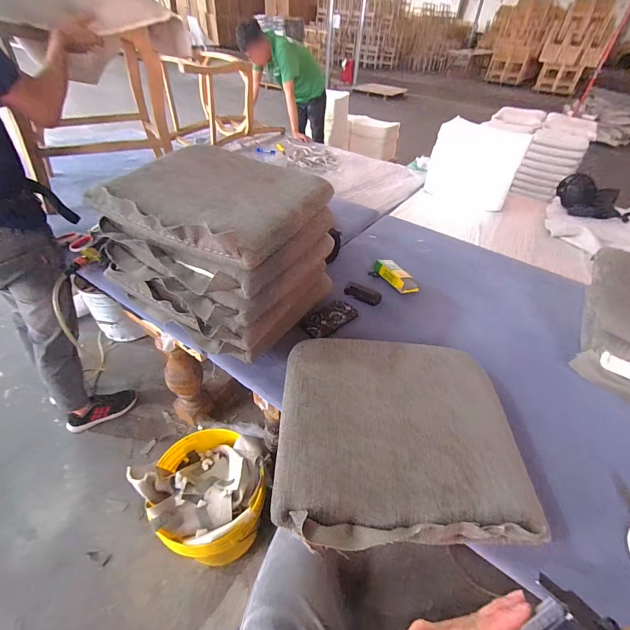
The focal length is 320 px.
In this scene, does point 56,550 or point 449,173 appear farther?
point 449,173

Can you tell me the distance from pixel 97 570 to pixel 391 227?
154.1 centimetres

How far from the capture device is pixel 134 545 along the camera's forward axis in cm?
105.9

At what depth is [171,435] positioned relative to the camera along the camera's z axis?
1349mm

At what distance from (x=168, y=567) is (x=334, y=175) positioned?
207.7 cm

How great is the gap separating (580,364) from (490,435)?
37.5cm

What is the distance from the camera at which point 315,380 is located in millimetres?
640

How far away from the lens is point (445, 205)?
183.3 centimetres

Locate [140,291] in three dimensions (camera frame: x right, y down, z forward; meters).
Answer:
(-0.410, -0.054, 0.760)

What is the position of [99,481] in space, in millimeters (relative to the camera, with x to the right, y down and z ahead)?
(-803, 621, 1204)

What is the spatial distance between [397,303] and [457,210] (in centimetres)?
114.9

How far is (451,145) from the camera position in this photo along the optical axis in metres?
1.825

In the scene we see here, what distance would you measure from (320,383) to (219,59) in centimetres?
243.4

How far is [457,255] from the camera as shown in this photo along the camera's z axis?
3.722ft

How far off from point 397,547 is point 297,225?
1098mm

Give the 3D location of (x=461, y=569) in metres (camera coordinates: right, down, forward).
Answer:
(0.475, 0.827, 1.048)

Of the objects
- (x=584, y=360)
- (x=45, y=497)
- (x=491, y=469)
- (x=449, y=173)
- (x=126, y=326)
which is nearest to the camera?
(x=491, y=469)

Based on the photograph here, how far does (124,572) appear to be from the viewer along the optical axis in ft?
3.368

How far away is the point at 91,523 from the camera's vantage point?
109.2cm

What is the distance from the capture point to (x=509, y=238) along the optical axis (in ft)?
5.233

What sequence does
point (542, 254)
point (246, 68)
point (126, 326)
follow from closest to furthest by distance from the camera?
1. point (542, 254)
2. point (126, 326)
3. point (246, 68)

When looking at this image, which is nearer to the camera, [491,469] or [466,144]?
[491,469]
